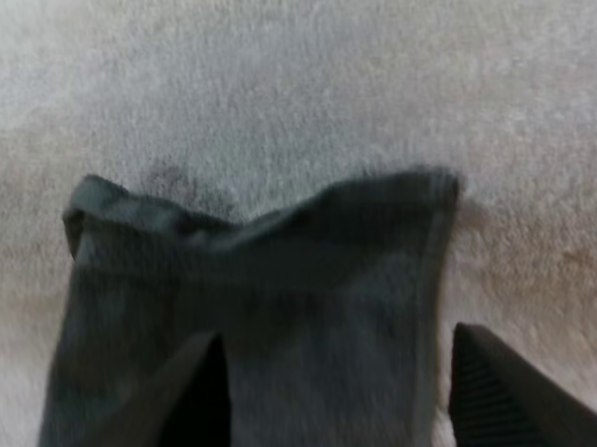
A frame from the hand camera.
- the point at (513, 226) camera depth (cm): 26
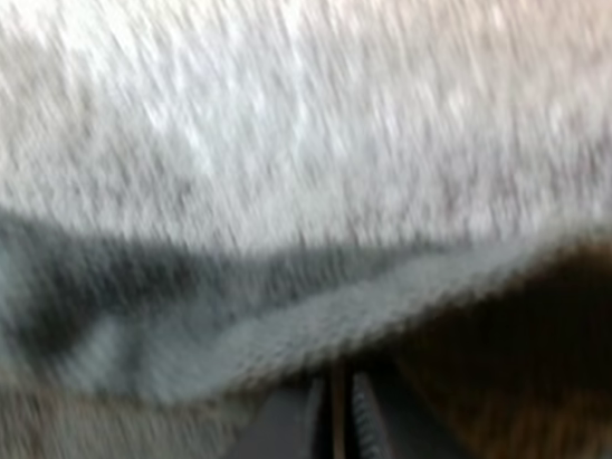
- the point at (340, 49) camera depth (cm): 14
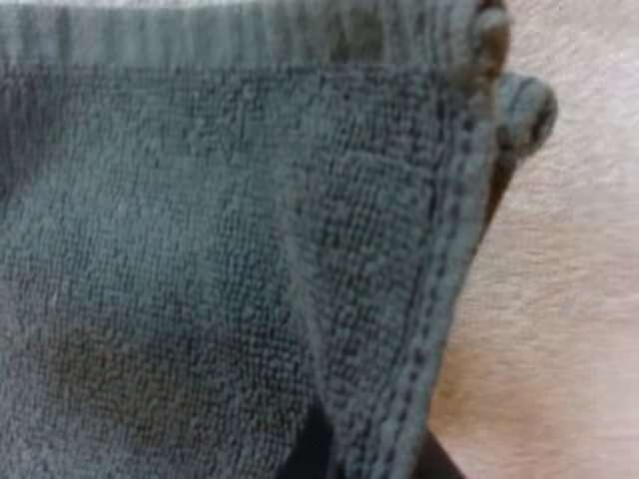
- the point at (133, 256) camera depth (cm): 17
